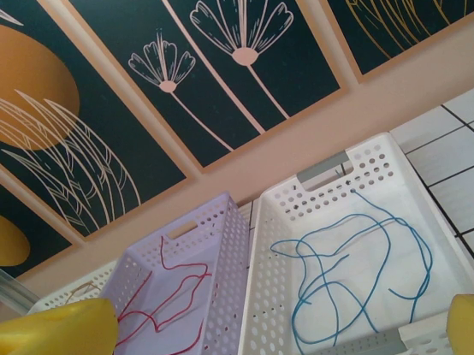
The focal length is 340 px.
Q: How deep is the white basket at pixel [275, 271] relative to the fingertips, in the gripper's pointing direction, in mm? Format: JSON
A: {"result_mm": 273}
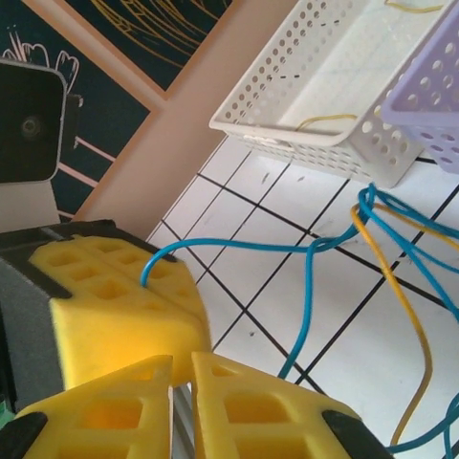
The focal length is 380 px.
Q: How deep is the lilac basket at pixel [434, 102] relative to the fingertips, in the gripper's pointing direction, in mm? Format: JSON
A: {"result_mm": 222}
